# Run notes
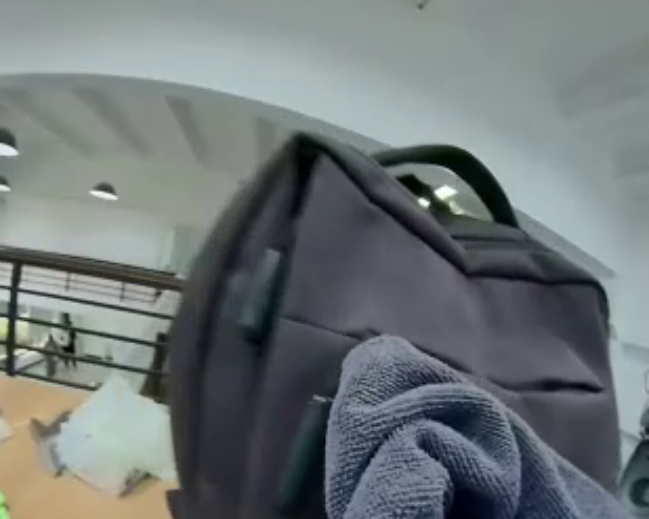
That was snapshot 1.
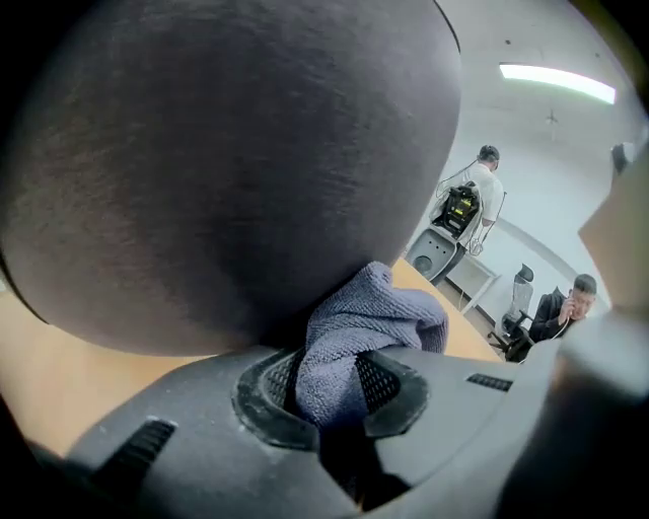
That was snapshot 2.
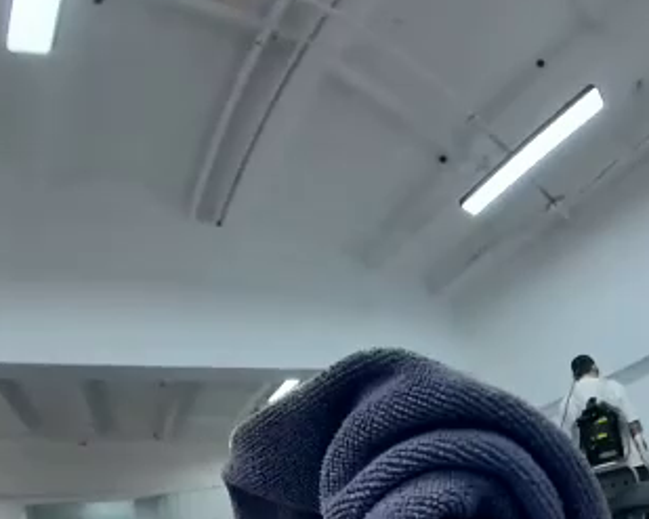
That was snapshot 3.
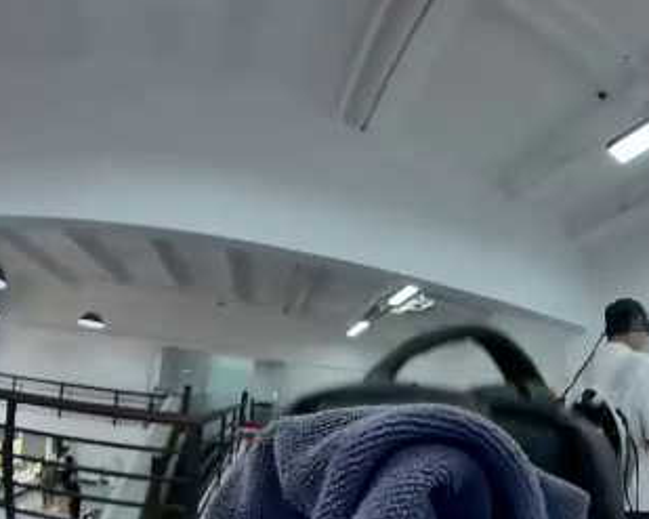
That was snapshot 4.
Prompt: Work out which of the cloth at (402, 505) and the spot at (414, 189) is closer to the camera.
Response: The cloth at (402, 505).

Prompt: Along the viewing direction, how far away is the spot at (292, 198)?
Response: About 243.1 cm.

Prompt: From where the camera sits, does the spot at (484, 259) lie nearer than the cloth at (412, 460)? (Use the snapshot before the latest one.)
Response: no

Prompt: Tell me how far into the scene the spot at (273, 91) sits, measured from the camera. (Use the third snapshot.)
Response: Around 203.3 cm.

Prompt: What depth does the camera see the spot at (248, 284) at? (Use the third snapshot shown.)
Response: The spot at (248, 284) sits about 242.7 cm away.

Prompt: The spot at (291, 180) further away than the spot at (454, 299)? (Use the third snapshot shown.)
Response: no

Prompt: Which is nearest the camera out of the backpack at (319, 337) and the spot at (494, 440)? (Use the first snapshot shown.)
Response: Should be the spot at (494, 440).

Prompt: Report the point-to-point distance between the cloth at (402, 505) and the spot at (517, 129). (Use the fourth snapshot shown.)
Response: I get 309.2 cm.

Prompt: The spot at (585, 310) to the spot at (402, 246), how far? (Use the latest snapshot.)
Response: I'd say 215.9 cm.

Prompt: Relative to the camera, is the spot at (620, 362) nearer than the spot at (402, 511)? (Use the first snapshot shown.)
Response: no

